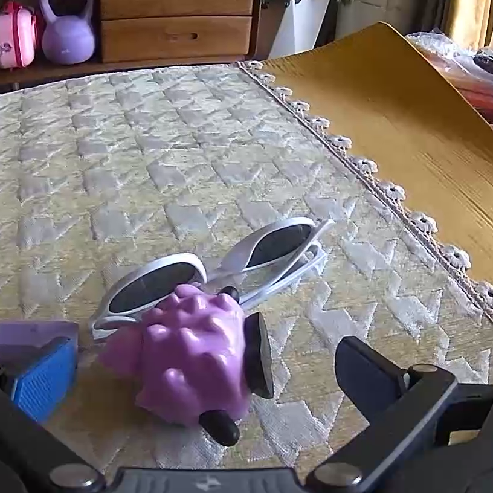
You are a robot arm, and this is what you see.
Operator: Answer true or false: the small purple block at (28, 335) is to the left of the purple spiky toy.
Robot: true
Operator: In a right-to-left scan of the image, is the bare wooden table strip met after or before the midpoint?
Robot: before
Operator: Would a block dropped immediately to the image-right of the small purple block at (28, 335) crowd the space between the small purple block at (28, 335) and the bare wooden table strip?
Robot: yes
